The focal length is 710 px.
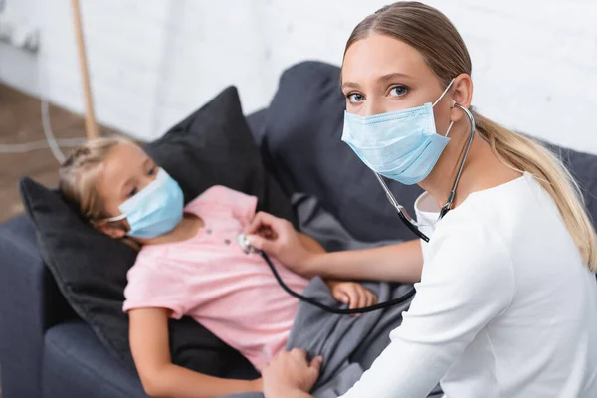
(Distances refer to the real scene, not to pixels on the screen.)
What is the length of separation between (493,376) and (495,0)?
3.62 feet

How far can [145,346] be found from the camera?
4.51 feet

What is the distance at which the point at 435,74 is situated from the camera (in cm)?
103

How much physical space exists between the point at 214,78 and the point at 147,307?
56.9 inches

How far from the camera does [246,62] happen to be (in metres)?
2.55

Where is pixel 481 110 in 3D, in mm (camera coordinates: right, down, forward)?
(500, -241, 1947)

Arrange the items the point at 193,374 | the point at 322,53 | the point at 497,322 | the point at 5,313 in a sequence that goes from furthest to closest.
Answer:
the point at 322,53 > the point at 5,313 > the point at 193,374 > the point at 497,322

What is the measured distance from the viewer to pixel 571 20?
169 centimetres

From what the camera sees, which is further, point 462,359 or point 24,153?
point 24,153

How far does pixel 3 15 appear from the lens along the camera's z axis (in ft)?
10.9

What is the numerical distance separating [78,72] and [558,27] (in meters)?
2.19

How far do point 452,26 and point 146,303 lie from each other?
0.79 meters

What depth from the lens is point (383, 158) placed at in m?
1.11

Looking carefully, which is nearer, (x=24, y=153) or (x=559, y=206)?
(x=559, y=206)

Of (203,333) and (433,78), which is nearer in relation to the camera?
(433,78)

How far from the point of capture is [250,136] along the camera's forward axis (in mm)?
1819

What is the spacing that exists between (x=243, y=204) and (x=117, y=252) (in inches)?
12.9

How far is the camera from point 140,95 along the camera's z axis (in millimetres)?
3006

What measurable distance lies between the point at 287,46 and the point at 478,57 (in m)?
0.72

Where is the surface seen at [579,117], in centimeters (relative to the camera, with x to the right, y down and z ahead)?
(70, -20, 177)

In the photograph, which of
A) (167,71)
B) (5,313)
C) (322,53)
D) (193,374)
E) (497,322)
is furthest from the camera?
(167,71)

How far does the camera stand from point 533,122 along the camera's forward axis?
1861 millimetres

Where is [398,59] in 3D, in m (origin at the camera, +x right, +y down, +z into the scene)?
(0.14, -0.20, 1.01)
